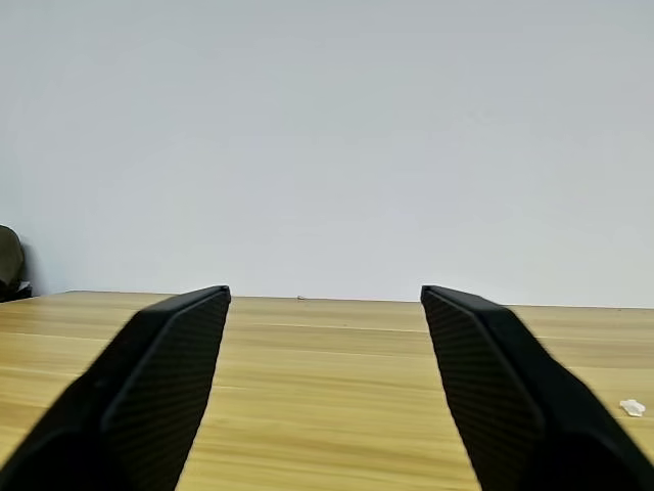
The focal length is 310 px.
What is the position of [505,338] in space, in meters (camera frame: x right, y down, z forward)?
(0.037, 0.015, 0.065)

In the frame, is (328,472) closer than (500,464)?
No

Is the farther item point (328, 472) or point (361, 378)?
point (361, 378)

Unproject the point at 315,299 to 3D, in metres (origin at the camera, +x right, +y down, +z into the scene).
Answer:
(-0.029, 0.081, 0.729)

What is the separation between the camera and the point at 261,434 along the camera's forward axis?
0.854 feet

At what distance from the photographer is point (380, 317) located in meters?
0.58

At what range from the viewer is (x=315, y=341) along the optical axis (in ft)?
1.53

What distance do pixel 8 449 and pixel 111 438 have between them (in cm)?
31.0

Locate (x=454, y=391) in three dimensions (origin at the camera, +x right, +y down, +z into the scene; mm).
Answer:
(34, 34, 84)

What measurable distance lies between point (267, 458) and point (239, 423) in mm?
53

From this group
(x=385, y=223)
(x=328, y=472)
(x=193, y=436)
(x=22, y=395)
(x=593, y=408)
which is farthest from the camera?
(x=385, y=223)

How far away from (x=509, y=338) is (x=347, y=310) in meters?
0.57

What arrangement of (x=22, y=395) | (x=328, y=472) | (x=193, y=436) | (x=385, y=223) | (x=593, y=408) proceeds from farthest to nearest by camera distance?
(x=385, y=223) → (x=22, y=395) → (x=328, y=472) → (x=193, y=436) → (x=593, y=408)

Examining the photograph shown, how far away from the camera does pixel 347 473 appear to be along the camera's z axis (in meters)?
0.22

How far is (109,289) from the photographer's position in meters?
0.82

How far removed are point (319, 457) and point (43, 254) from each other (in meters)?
0.98

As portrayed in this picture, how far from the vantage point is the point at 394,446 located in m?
0.24

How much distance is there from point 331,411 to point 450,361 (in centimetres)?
23.3

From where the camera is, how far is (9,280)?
0.78m

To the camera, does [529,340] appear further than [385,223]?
No

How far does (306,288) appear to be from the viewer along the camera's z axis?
2.379 ft

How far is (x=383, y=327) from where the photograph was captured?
1.728ft
